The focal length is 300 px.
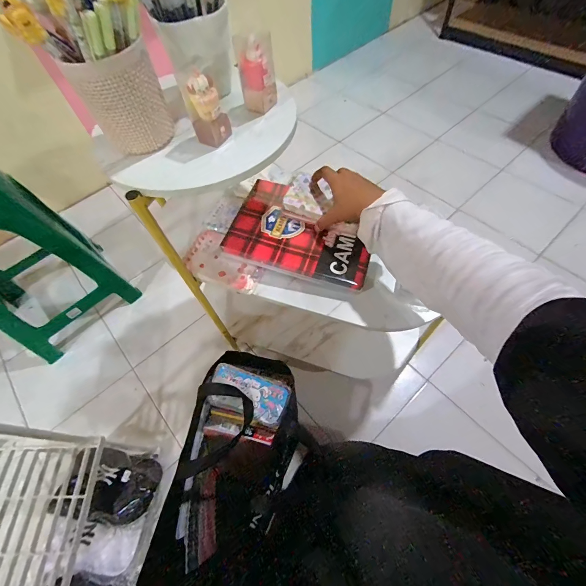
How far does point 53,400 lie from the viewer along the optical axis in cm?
91.0

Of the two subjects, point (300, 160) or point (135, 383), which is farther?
point (300, 160)

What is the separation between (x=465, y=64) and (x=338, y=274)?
188.1 cm

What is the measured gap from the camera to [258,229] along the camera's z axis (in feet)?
1.70

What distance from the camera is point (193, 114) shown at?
0.37 metres

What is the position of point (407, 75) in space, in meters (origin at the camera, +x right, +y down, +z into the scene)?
(0.719, -1.364, 1.899)

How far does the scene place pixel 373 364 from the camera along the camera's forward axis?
0.74m

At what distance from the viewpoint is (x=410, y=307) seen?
479 millimetres

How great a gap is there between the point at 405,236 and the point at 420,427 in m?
0.58

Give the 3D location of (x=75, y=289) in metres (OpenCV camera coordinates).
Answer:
(-0.772, -0.011, 1.056)

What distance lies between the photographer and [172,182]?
406 millimetres

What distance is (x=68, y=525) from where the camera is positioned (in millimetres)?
487

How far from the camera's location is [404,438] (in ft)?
2.43

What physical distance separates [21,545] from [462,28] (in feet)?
8.55

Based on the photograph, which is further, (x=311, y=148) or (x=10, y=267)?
(x=311, y=148)

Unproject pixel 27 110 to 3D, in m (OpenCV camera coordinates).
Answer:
(-0.949, -0.652, 1.069)

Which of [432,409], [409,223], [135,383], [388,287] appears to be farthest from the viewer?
[135,383]

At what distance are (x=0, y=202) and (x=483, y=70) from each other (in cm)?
217.2

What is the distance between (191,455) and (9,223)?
2.198ft

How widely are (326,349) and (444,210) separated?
789 millimetres

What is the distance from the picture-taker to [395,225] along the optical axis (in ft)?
1.30

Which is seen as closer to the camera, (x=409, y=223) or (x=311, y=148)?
(x=409, y=223)

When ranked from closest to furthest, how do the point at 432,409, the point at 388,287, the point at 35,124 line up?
the point at 388,287 < the point at 432,409 < the point at 35,124
